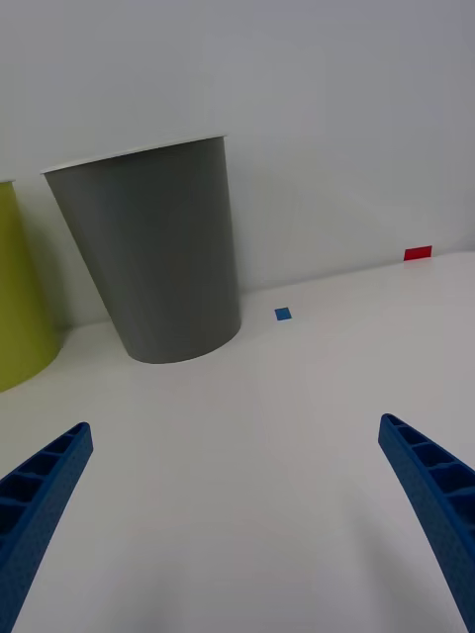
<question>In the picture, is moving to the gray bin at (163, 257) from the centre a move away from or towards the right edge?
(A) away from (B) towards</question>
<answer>(A)</answer>
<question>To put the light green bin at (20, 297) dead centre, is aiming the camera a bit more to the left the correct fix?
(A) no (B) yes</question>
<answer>(B)</answer>
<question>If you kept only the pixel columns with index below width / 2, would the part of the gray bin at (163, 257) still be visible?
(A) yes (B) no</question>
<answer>(A)</answer>
